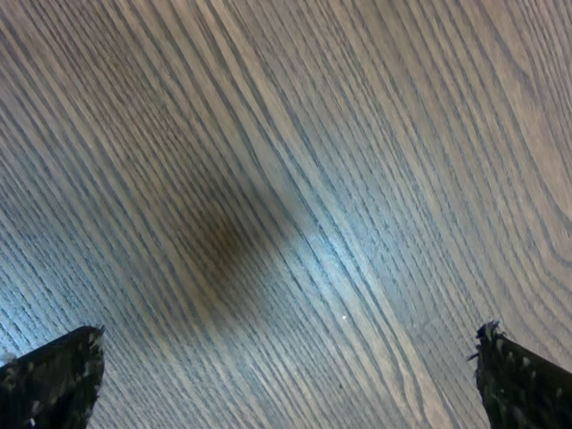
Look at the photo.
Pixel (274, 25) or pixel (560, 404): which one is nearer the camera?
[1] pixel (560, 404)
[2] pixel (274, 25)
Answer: 1
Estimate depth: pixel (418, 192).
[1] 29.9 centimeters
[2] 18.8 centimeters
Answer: 2
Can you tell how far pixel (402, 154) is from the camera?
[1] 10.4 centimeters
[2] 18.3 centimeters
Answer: 2
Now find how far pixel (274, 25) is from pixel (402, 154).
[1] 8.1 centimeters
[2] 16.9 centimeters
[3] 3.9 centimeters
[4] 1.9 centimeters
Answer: 1
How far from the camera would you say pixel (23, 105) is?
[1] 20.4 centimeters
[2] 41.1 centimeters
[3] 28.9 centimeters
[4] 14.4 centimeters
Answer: 4
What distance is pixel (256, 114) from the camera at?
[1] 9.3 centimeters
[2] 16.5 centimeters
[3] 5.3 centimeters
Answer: 2
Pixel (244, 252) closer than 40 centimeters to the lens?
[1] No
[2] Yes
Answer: 2
